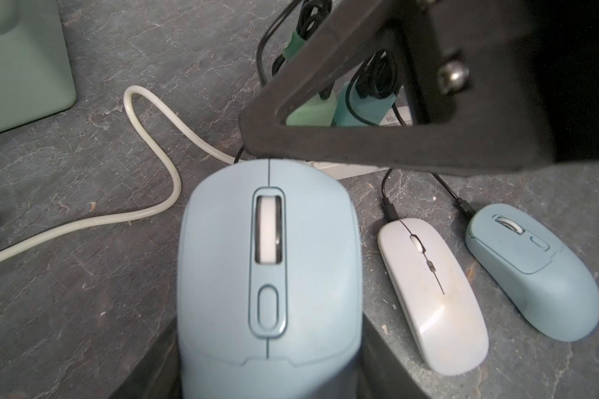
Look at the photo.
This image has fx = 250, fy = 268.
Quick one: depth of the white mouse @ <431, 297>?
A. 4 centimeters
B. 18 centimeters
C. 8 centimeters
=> B. 18 centimeters
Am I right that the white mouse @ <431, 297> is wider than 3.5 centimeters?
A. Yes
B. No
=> A. Yes
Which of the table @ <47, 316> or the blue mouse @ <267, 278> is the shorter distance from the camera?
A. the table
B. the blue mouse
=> B. the blue mouse
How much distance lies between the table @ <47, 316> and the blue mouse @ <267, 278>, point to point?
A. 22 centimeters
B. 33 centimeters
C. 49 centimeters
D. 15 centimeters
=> A. 22 centimeters
